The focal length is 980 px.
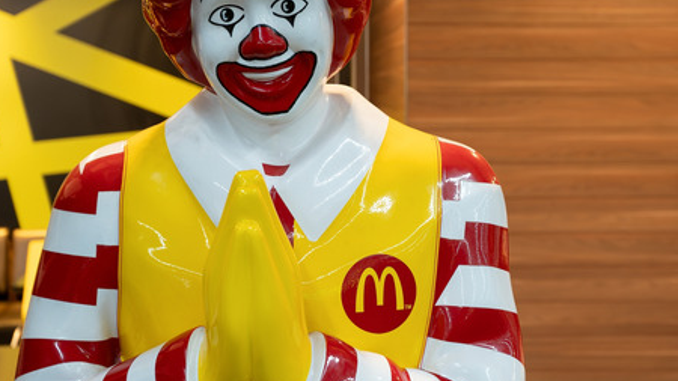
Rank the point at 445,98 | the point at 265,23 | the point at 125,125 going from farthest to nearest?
the point at 125,125
the point at 445,98
the point at 265,23

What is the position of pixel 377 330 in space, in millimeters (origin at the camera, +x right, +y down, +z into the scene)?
(48, 175, 1233)

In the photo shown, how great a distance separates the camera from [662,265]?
4.35 meters

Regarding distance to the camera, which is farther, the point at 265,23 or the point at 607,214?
the point at 607,214

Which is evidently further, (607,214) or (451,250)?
(607,214)

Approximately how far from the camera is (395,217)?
124 centimetres

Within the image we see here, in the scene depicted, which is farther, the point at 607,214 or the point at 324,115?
the point at 607,214

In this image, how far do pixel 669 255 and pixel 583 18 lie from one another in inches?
43.7

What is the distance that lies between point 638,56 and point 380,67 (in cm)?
152

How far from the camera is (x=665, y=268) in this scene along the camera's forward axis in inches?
172

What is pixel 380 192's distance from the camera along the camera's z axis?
125 cm

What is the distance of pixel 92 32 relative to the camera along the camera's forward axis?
5.99 meters

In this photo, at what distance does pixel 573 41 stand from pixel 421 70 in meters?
0.67

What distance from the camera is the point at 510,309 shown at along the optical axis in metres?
1.27

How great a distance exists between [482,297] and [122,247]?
461 mm

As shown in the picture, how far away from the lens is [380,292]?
123 cm

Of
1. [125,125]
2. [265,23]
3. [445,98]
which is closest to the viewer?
[265,23]

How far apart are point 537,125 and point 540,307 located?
80 cm

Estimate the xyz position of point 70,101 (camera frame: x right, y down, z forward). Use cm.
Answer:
(-167, -55, 604)

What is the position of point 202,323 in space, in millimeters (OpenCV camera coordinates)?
(-171, 166, 1230)

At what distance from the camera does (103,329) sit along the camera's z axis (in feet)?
4.12

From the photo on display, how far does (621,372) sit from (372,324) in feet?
11.3

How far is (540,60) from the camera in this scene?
4.23 metres
